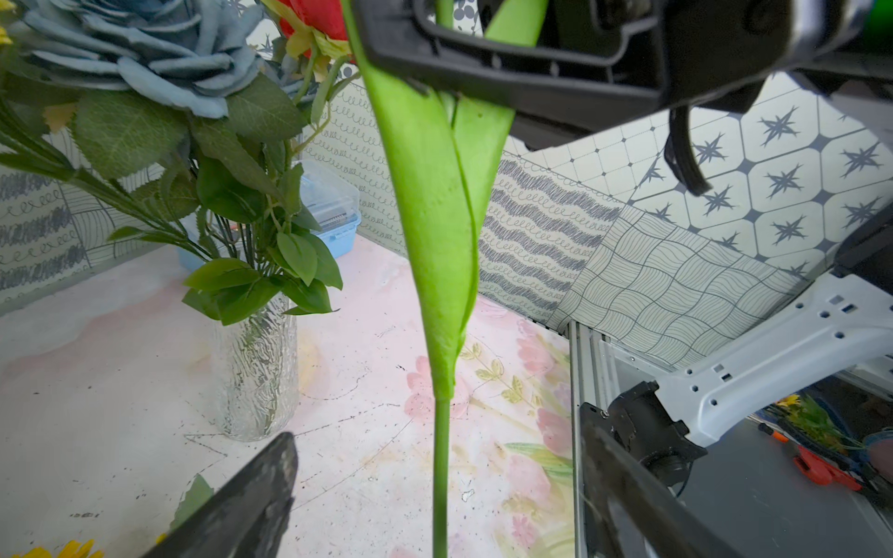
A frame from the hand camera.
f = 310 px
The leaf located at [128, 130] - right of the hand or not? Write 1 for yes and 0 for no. 0
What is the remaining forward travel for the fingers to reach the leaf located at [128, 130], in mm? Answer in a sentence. Along where the gripper points, the separation between its tips and the leaf located at [128, 130] is 84mm.
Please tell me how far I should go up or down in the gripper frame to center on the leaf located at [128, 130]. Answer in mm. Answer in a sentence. Viewed through the wrist-mounted camera, the leaf located at [128, 130] is displaced vertically from the gripper's boresight by 78mm up.
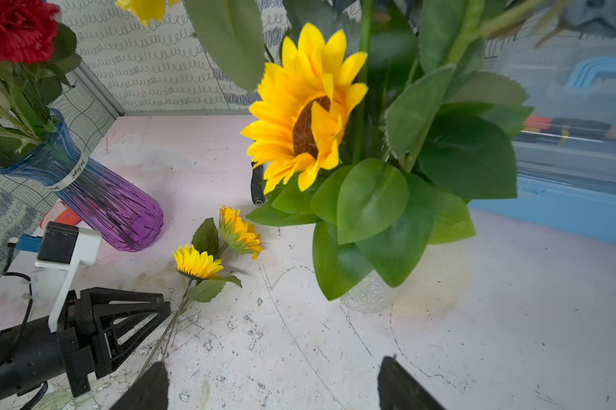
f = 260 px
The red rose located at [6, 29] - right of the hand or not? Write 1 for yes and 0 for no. 0
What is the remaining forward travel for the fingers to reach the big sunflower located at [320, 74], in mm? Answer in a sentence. Along where the gripper points, the separation between its tips and the big sunflower located at [320, 74] is 81mm.
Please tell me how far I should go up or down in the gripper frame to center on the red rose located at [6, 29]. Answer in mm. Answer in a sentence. Viewed through the wrist-mounted camera, the red rose located at [6, 29] is displaced vertically from the gripper's boresight by 124mm up.
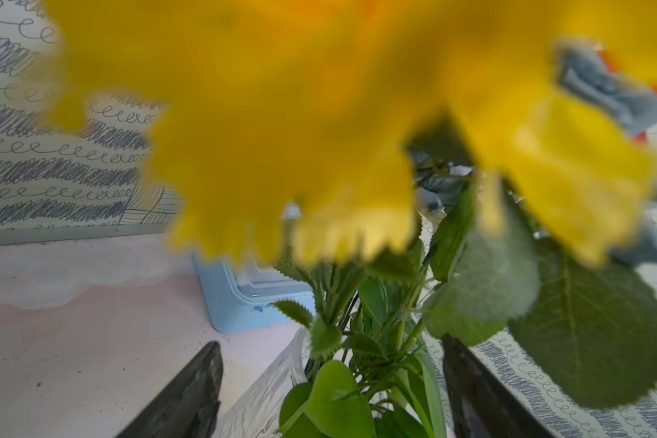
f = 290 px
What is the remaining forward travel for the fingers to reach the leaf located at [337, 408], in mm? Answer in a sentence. Along where the gripper points, the separation between its tips and the leaf located at [337, 408] is 9mm.
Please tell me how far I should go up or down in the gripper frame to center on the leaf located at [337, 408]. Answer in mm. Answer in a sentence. Viewed through the wrist-mounted camera, the leaf located at [337, 408] is displaced vertically from the gripper's boresight by 45mm down.
